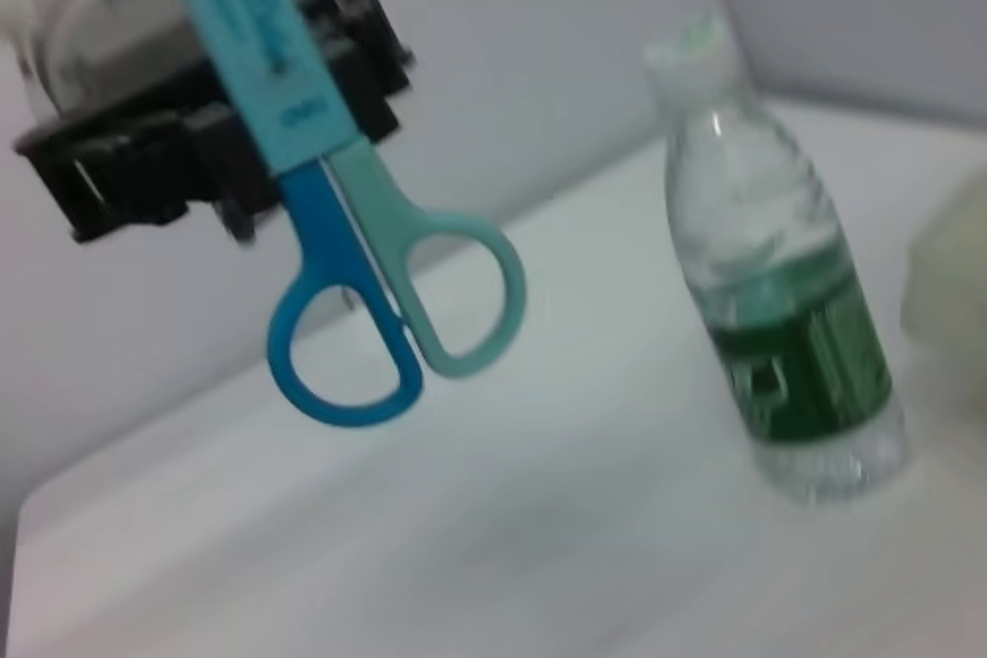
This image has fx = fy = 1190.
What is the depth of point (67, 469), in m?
0.829
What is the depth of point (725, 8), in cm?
94.1
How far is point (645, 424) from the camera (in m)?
0.558
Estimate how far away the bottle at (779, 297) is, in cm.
44.1
